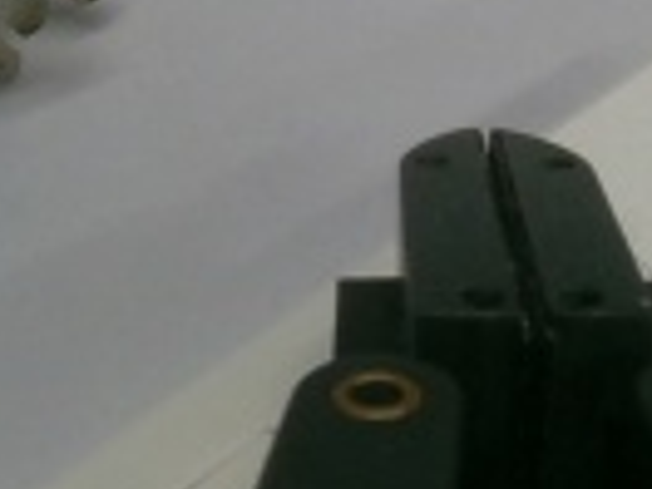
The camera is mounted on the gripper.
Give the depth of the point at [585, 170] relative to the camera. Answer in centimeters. Measured from the camera, the point at [585, 170] is 9.8 centimeters away.
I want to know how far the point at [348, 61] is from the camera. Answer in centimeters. The point at [348, 61] is at a depth of 16.4 centimeters.
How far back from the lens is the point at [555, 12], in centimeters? The camera sees the point at [555, 12] at a depth of 17.2 centimeters.
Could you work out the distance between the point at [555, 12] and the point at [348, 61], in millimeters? The real-world distance between the point at [555, 12] and the point at [348, 61] is approximately 37 millimeters.
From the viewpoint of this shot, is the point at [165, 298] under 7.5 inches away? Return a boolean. True
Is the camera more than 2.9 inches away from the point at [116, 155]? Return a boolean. True
